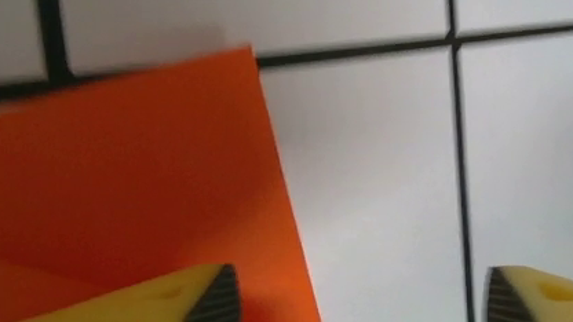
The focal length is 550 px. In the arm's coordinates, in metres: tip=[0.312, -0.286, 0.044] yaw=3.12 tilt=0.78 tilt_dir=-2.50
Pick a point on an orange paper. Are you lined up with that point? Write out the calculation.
Orange paper: at (95, 171)
Where the gripper would land if lowered straight down: (269, 244)
Gap right in the picture ≈ -0.035 m
Gap up in the picture ≈ 0.019 m
Picture right, in the arm's axes = (cos(yaw), sin(yaw)) = (cos(3.12), sin(3.12)) = (-1.000, 0.022)
Picture up, in the arm's axes = (-sin(yaw), cos(yaw)) = (-0.022, -1.000)
Move = gap right × picture right + gap up × picture up = -0.035 × (-1.000, 0.022) + 0.019 × (-0.022, -1.000) = (0.035, -0.020) m
New position = tip + move = (0.312, -0.286) + (0.035, -0.020) = (0.347, -0.306) m
Length of the move = √(0.035² + (-0.020)²) = 0.040 m
Lined up (within 0.02 m)? 0.040 ≥ 0.02, so no
